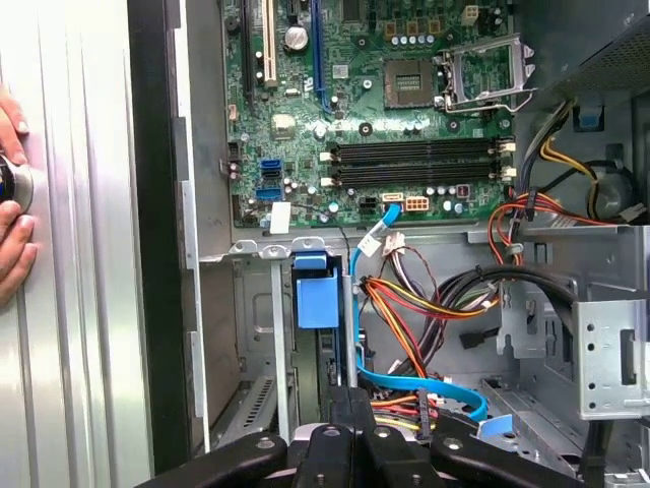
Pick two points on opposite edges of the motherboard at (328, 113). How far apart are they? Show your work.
True span ≈ 24.5 cm
Edges: (226, 113), (512, 113)
Span in pixels = 512 - 226 = 286 px
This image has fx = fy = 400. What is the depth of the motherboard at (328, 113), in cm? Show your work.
Distance from the camera = focal length × true span / span in pixels = 400 × 24.5 / 286 = 34.3 cm
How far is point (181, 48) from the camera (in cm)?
20.0
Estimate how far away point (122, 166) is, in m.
0.373
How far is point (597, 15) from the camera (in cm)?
23.7
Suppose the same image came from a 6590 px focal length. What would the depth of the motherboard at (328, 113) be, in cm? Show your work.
Distance from the camera = focal length × true span / span in pixels = 6590 × 24.5 / 286 = 564.5 cm
